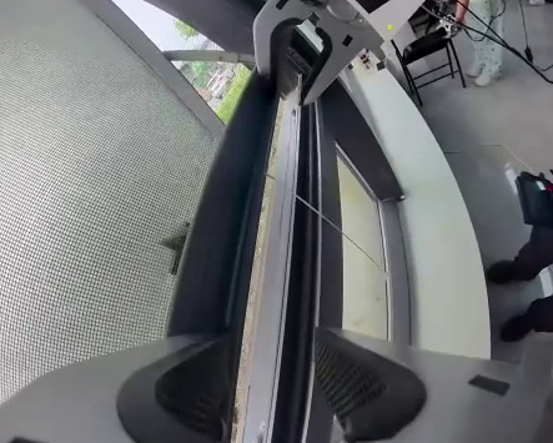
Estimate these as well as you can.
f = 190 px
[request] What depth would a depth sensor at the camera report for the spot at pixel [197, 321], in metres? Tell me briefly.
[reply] Looks like 0.08 m.
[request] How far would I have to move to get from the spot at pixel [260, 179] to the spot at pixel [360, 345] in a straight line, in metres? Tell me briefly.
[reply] Just about 0.11 m.
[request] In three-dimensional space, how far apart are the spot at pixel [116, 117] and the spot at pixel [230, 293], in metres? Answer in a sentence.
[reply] I get 0.45 m.
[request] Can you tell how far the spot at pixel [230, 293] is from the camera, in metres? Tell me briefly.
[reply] Close to 0.10 m.
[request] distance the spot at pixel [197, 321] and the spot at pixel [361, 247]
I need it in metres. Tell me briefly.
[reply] Around 0.71 m.
